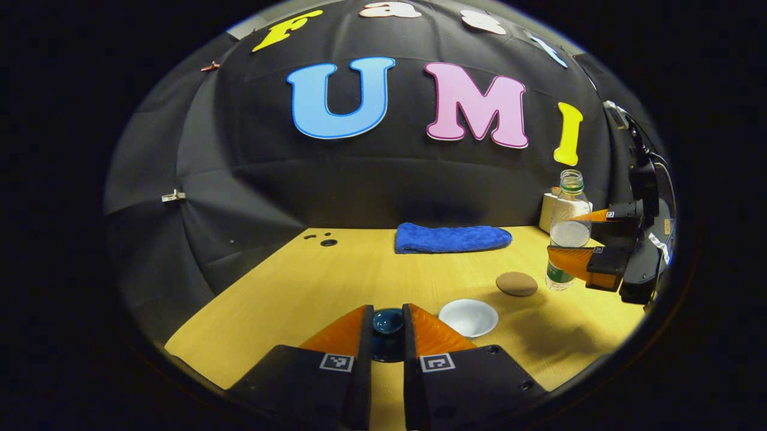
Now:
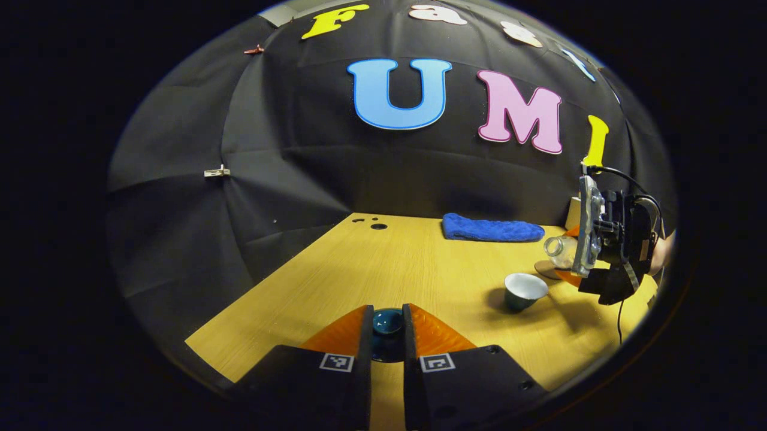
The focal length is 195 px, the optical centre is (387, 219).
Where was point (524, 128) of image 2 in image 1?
[480, 122]
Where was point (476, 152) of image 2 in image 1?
[426, 154]
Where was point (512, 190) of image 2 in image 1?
[472, 192]
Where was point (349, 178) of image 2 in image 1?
[296, 193]
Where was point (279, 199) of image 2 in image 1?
[233, 219]
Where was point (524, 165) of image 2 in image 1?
[482, 164]
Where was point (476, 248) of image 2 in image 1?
[429, 262]
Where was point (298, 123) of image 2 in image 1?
[245, 140]
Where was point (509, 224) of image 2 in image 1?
[472, 230]
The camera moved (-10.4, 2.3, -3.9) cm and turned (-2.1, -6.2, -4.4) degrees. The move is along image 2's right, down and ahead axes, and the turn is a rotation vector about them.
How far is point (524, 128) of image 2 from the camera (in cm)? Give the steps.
Match in image 1: (480, 122)
Lens distortion: too large to triangulate
Estimated depth: about 47.5 cm
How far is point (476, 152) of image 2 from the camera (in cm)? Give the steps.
Match in image 1: (426, 154)
Lens distortion: too large to triangulate
Estimated depth: about 57.4 cm
